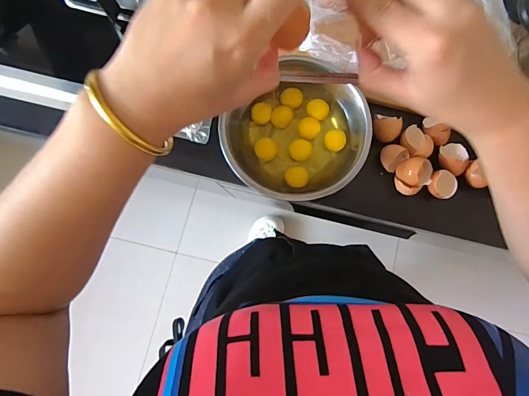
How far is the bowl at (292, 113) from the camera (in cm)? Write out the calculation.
Edge pixels: (249, 187), (356, 87)
Actual size ≈ 21.5 cm
Size in pixels = √((356 − 249)² + (187 − 87)²) = 146 px
Focal length ≈ 340 px
Distance from the camera = focal length × actual size / size in pixels = 340 × 21.5 / 146 = 50.1 cm
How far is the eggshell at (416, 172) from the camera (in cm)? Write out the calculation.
Edge pixels: (395, 171), (432, 171)
Actual size ≈ 5.7 cm
Size in pixels = 432 − 395 = 37 px
Distance from the camera = focal length × actual size / size in pixels = 340 × 5.7 / 37 = 52.4 cm
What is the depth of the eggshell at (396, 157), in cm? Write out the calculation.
Edge pixels: (383, 168), (403, 147)
Actual size ≈ 4.6 cm
Size in pixels = √((403 − 383)² + (168 − 147)²) = 29 px
Distance from the camera = focal length × actual size / size in pixels = 340 × 4.6 / 29 = 53.9 cm
